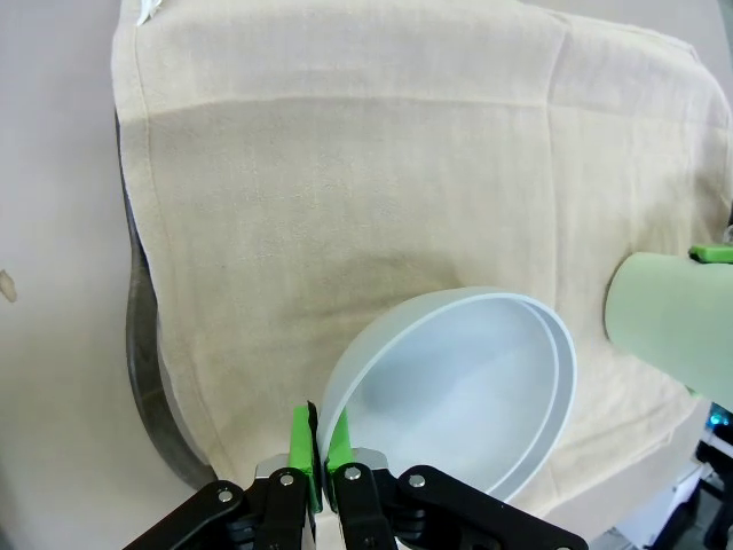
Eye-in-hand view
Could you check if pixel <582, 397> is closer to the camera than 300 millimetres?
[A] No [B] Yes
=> [B] Yes
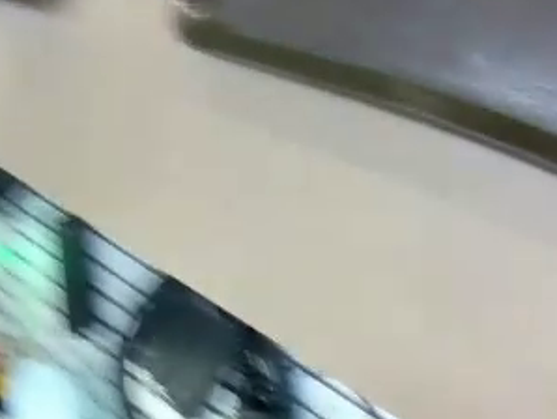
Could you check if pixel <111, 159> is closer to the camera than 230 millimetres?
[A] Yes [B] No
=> [B] No
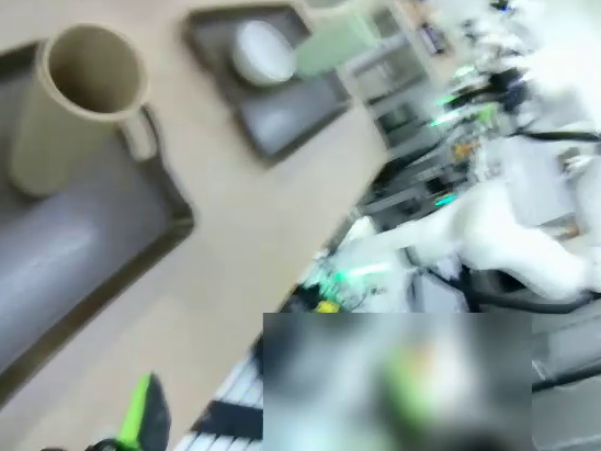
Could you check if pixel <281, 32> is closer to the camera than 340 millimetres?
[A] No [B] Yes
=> [A] No
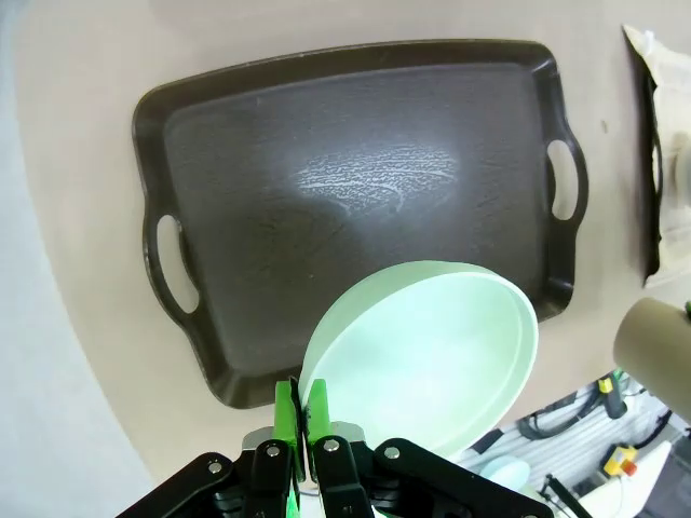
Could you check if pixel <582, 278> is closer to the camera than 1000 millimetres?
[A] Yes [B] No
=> [A] Yes
